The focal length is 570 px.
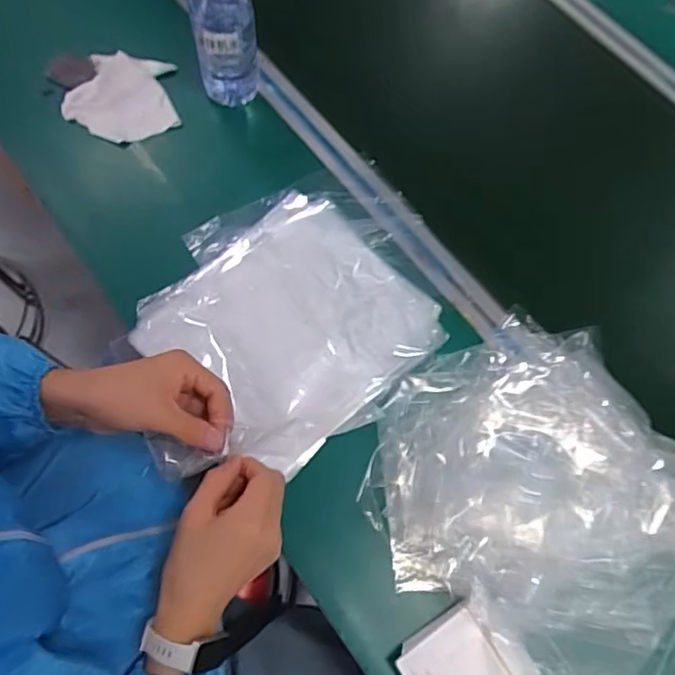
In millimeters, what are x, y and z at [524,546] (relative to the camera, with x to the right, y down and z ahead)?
(171, 191, 523)

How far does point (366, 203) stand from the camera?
67.3 cm

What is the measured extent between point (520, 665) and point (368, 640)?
0.13 meters

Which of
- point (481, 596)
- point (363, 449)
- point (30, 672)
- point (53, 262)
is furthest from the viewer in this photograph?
point (53, 262)

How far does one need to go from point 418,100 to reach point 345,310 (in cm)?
73.8

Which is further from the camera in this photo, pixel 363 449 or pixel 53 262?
pixel 53 262

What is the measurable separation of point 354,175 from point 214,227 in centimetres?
18.1

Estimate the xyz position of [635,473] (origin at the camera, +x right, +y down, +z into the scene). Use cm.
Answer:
(27.8, 12.7, 53.3)

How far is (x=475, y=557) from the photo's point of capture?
0.52m

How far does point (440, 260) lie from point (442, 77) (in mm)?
627

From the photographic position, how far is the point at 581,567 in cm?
51.3

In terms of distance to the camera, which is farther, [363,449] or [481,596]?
[363,449]

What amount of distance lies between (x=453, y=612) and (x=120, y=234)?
0.53 m

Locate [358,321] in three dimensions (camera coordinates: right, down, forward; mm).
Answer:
(22, -17, 617)

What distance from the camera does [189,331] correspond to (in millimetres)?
602

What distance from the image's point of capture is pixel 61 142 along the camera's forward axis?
69.0cm

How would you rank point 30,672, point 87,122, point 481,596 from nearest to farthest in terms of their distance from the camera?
point 30,672 → point 481,596 → point 87,122

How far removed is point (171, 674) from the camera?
409 millimetres

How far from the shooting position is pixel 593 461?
546mm

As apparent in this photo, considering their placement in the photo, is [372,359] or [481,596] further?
[372,359]

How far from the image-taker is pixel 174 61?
0.72 metres

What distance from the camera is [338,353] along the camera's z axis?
0.60 meters

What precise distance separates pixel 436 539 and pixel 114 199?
0.53 meters
